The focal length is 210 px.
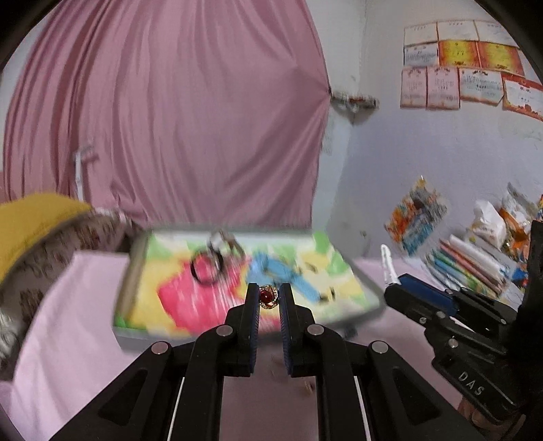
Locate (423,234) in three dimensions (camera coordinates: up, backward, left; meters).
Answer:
(-0.052, -0.809, -0.721)

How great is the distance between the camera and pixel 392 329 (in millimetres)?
243

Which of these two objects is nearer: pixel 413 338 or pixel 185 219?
pixel 413 338

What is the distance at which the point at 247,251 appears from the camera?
1.263ft

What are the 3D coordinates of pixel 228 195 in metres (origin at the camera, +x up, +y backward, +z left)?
(0.150, -1.251, 0.259)

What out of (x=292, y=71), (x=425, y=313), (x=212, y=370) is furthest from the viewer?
(x=292, y=71)

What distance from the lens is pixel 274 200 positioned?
52.24 inches

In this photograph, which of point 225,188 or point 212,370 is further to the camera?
point 225,188

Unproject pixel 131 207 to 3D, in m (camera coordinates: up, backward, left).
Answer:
(0.096, -1.056, 0.833)

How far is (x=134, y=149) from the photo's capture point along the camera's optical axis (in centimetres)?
97.1

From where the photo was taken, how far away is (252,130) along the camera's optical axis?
1143 mm

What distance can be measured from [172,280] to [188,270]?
36mm

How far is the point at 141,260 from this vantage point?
0.884 ft

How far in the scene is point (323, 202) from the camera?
1.475 meters

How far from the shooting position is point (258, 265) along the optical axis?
0.275m

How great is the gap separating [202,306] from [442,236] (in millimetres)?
972

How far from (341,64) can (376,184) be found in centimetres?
90.2

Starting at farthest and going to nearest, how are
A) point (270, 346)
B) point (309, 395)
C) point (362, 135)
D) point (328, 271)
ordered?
point (362, 135) > point (328, 271) > point (270, 346) > point (309, 395)

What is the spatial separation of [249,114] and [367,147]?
0.757 metres

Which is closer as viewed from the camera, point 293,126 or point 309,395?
point 309,395

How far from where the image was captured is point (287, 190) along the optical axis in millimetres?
1329

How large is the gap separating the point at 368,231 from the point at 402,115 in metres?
0.736

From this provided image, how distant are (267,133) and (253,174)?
0.263m
